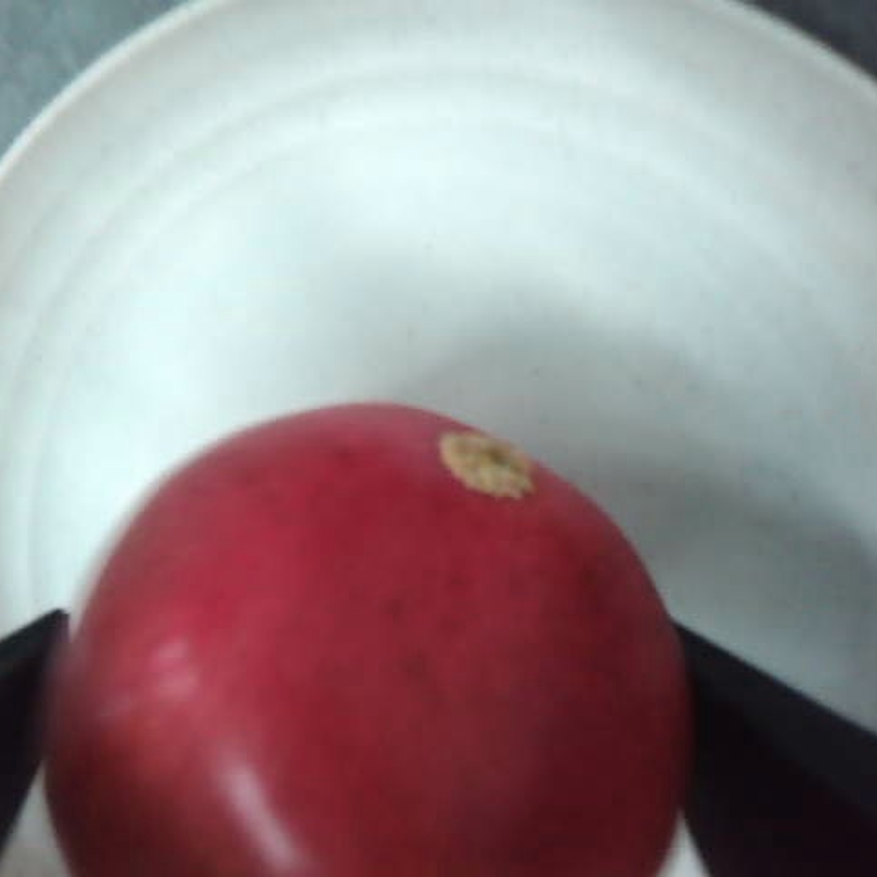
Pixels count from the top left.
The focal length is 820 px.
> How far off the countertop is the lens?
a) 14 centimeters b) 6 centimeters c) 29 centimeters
a) 14 centimeters
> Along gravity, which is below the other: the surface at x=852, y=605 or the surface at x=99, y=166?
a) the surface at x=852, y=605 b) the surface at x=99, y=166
a) the surface at x=852, y=605
